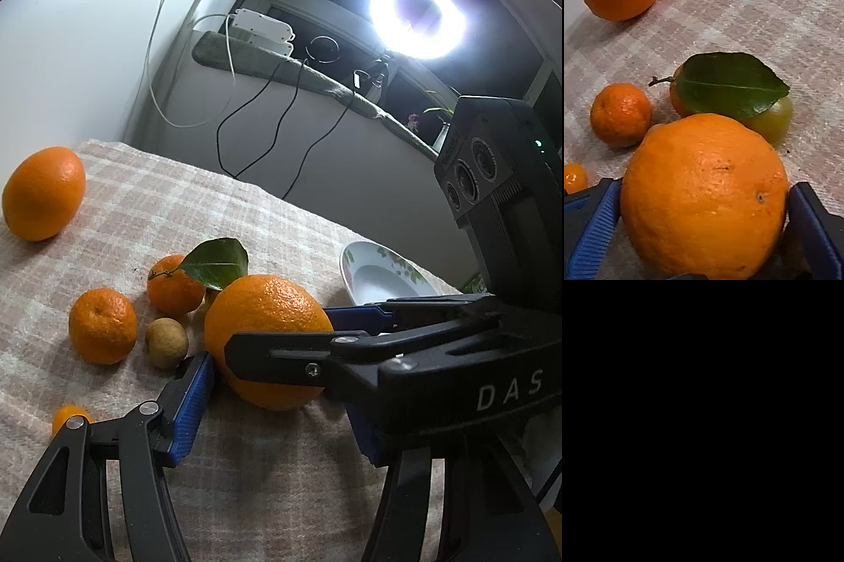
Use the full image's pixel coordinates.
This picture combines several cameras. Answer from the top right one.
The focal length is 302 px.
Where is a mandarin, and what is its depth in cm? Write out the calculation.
Location: (621, 115)
Edges: (602, 141), (640, 87)
Size in the image = √((640 - 602)² + (141 - 87)²) = 66 px
Physical size ≈ 4.0 cm
Depth = focal length · physical size / size in the image = 302 · 4.0 / 66 = 18.3 cm
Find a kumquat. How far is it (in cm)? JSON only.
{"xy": [570, 178], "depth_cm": 17.6}
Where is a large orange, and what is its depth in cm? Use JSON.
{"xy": [704, 195], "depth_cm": 9.3}
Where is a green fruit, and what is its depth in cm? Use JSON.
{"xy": [775, 117], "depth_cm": 13.7}
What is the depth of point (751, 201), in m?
0.098
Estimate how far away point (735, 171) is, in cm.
9.9
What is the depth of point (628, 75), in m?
0.215
